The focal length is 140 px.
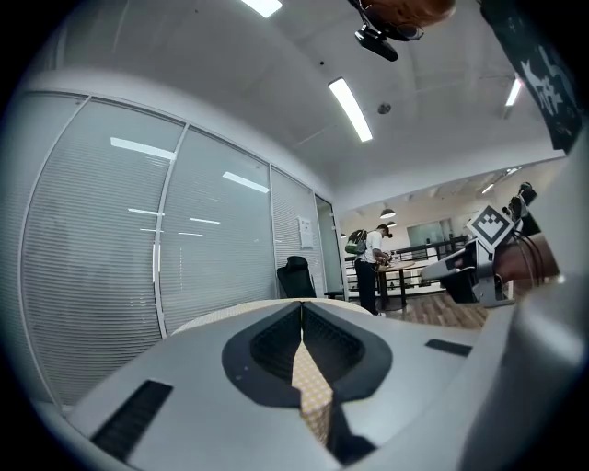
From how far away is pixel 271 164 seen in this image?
176.5cm

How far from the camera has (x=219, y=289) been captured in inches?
38.92

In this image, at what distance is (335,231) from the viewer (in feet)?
10.47

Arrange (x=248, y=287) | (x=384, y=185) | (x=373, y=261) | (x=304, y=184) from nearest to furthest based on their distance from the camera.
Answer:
(x=248, y=287)
(x=373, y=261)
(x=304, y=184)
(x=384, y=185)

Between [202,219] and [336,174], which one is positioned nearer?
[202,219]

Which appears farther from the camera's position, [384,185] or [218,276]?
[384,185]

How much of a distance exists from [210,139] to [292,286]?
1.75m

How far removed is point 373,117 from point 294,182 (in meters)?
1.92

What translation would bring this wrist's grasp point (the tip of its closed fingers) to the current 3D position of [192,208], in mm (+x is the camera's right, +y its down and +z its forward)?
(-817, -261, 830)

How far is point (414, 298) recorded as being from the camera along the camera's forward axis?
6.751 feet

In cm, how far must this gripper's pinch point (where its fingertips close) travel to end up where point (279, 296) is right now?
149.4

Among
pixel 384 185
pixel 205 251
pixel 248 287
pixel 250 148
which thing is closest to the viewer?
pixel 205 251

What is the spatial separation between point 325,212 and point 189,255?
107.53 inches

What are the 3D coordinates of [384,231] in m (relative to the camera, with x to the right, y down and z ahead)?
(1.416, -0.055, 2.017)

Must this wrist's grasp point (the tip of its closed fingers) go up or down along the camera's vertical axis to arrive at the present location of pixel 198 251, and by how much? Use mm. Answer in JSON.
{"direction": "down", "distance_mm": 74}

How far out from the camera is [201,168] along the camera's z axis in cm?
102.9

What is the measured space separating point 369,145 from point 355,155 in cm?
40.7

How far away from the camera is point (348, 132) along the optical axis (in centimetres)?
231.3

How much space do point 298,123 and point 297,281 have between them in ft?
8.43

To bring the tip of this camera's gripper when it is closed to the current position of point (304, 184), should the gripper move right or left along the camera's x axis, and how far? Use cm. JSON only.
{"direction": "right", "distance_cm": 13.8}

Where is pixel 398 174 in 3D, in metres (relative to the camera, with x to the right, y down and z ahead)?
(2.176, -1.292, 2.443)

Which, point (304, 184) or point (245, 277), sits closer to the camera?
point (245, 277)

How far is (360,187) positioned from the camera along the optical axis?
9.811ft

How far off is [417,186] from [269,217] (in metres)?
2.92

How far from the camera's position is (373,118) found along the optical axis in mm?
1879

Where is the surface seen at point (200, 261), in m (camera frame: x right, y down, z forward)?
(-0.721, 0.204, 0.922)

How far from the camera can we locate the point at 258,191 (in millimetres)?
1527
